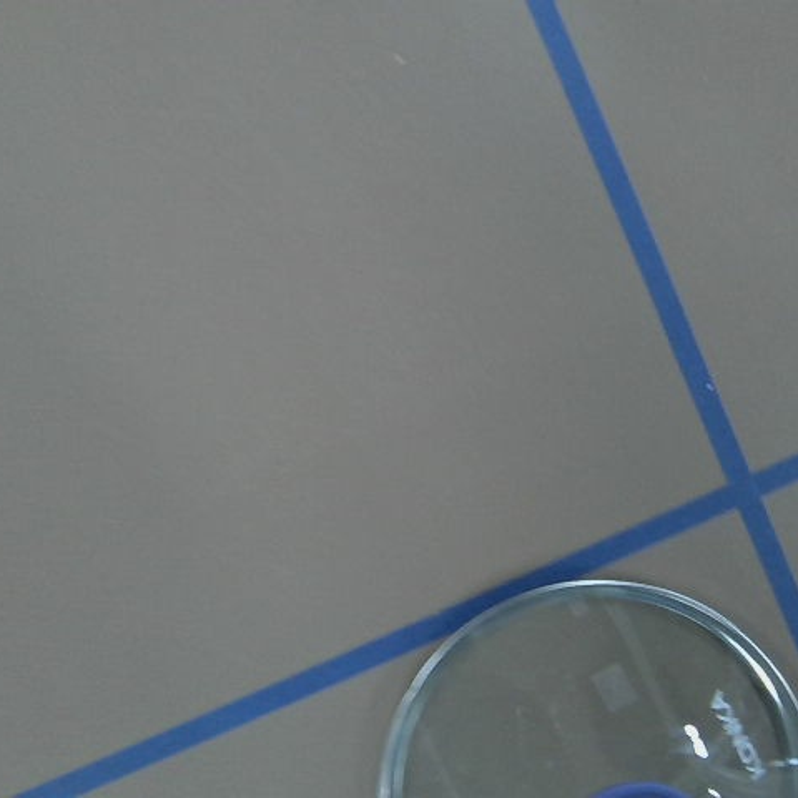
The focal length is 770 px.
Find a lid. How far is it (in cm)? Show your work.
Position in the image: (586, 689)
Edges: (409, 689), (788, 689)
Size in the image = 788 − 409 = 379 px
True size ≈ 15.0 cm
Depth = focal length × true size / size in the image = 770 × 15.0 / 379 = 30.5 cm
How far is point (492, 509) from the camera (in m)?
0.300
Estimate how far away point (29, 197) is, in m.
0.287
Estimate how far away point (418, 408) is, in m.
0.297
